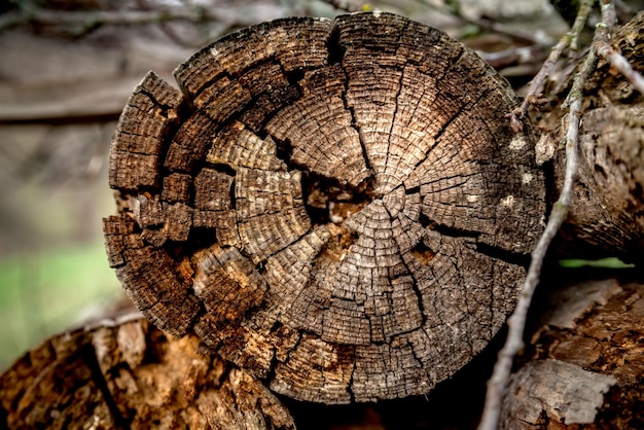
Please report the distance between the lens and the foreground log @ <327, 205>. Answer in a sentence.

The camera is 359 mm from the foreground log @ <327, 205>.

Any idea how wide the foreground log @ <327, 205> is? Tell me briefly.

Close to 280 mm.

